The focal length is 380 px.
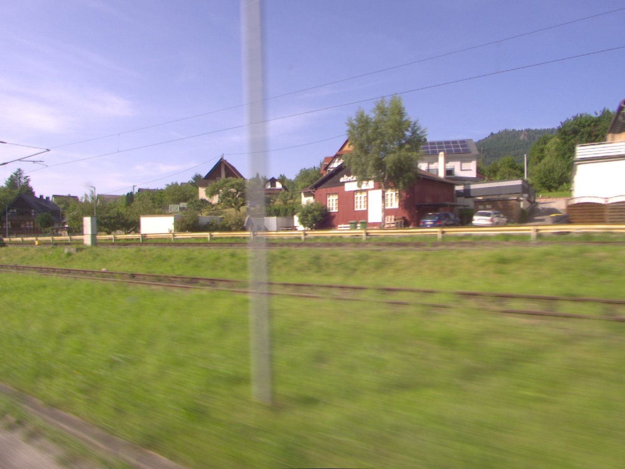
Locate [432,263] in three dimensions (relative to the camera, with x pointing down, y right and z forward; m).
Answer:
(0.78, 3.43, 10.83)

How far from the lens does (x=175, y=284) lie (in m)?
9.71

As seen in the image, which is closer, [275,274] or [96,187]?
[275,274]

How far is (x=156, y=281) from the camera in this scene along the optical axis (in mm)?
10195

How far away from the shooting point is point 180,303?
686cm

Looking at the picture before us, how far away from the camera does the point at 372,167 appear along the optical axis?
30944mm

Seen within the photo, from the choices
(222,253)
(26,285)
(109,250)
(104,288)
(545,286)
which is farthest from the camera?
(109,250)

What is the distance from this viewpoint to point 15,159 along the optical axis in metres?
29.6

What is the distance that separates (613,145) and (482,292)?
74.1ft

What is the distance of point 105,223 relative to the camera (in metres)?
51.1

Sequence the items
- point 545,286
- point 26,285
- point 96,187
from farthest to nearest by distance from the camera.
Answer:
1. point 96,187
2. point 26,285
3. point 545,286

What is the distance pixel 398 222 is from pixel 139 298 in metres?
30.0

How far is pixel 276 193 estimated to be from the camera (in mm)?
73502

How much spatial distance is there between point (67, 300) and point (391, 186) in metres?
28.4

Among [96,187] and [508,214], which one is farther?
[96,187]

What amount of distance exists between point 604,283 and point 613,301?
2.13 meters

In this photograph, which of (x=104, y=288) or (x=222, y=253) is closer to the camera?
(x=104, y=288)

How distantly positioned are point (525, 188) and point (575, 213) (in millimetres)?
21700

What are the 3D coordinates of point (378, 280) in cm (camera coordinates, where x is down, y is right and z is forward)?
(116, 175, 1003)

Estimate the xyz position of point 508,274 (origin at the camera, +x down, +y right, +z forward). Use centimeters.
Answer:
(94, 479, 921)

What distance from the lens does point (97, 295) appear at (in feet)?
26.9

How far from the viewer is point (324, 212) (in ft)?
137

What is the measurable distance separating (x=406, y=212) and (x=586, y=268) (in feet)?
88.8
